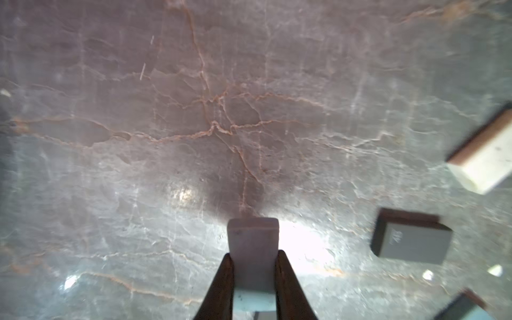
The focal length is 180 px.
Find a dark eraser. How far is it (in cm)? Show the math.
Pixel: (408, 240)
Edge pixels: (409, 260), (413, 220)
Apparent size = √((413 - 409)² + (260 - 220)²) = 40 px
Real size ≈ 2.5 cm
Distance from the camera = focal length · real size / apparent size = 180 · 2.5 / 40 = 11.2 cm
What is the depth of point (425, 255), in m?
0.118
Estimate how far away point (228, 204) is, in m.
0.123
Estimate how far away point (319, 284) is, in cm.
13.4
